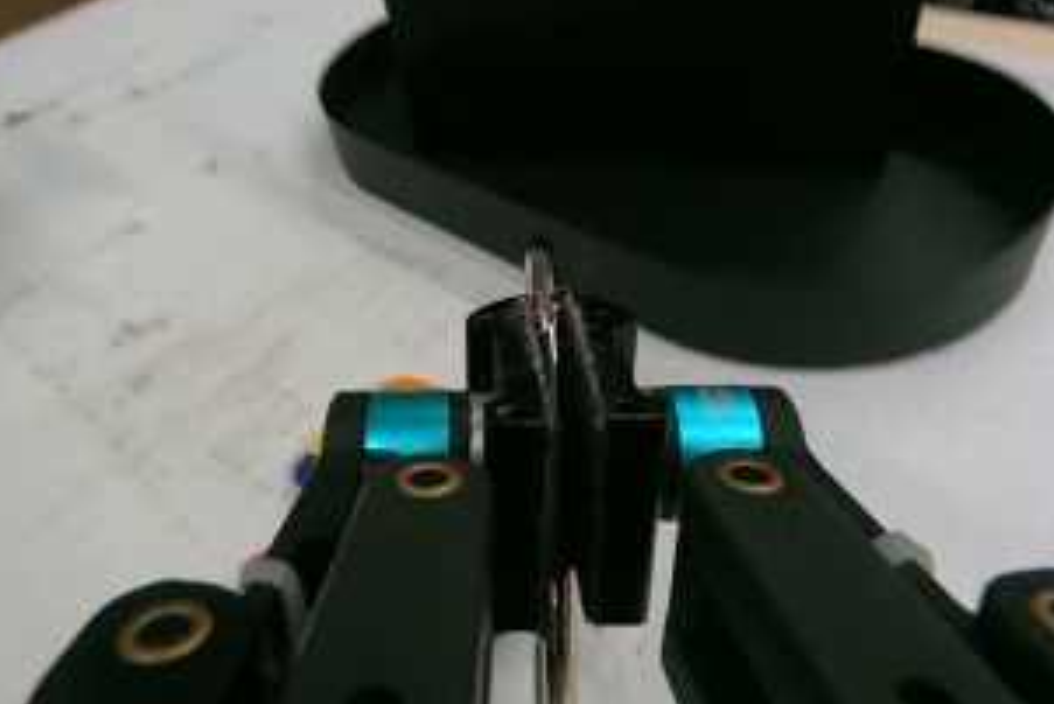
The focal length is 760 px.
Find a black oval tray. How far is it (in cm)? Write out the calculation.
Pixel: (779, 267)
Endpoints: (358, 185), (1047, 216)
Size in the image = sqrt((1047 - 358)^2 + (216 - 185)^2) = 690 px
Physical size: about 24.5 cm
Distance from the camera = focal length * physical size / size in the image = 760 * 24.5 / 690 = 27.0 cm
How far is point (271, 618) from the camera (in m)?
0.063
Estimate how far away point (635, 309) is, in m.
0.236
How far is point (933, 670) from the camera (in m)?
0.052
